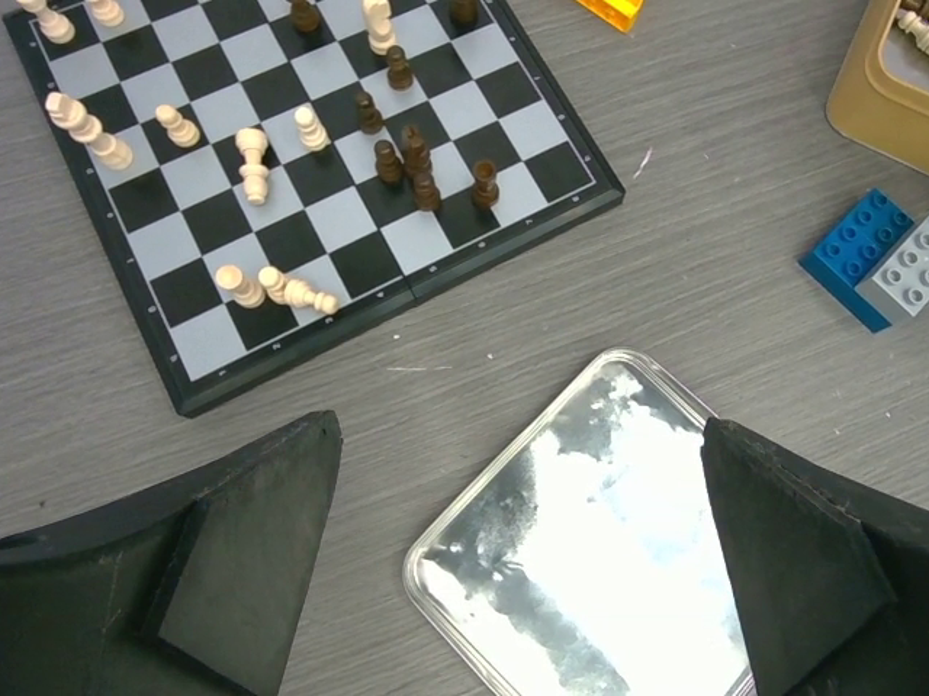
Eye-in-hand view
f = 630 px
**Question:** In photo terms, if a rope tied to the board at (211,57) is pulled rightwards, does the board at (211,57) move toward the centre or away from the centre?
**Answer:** toward the centre

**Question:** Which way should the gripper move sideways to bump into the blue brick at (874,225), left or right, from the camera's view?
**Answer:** right

